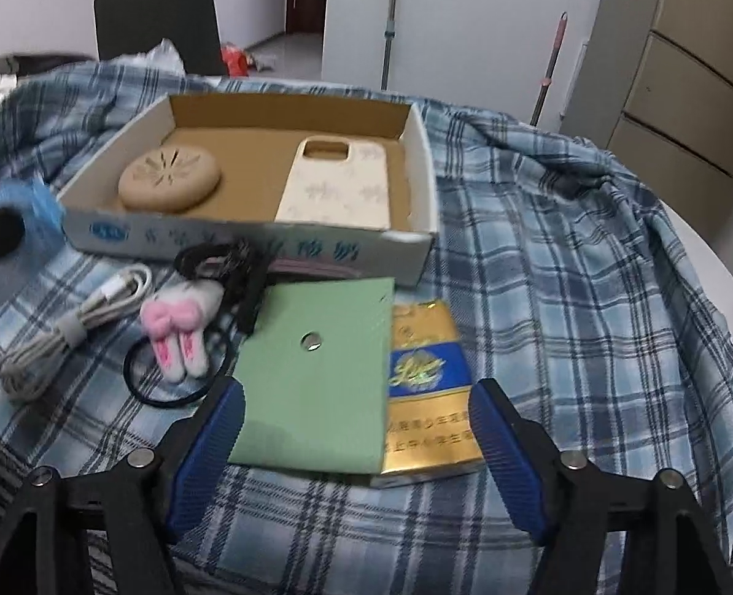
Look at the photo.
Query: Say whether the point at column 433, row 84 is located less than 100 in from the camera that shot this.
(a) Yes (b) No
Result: a
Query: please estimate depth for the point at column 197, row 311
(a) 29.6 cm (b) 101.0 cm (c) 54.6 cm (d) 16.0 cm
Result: d
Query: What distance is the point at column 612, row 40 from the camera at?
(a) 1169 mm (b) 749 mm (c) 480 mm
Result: b
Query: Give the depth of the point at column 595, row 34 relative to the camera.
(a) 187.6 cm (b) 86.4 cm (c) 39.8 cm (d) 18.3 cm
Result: b
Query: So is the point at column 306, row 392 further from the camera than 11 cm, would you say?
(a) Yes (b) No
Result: a
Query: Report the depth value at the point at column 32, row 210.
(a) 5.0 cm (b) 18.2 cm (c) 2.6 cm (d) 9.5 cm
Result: d
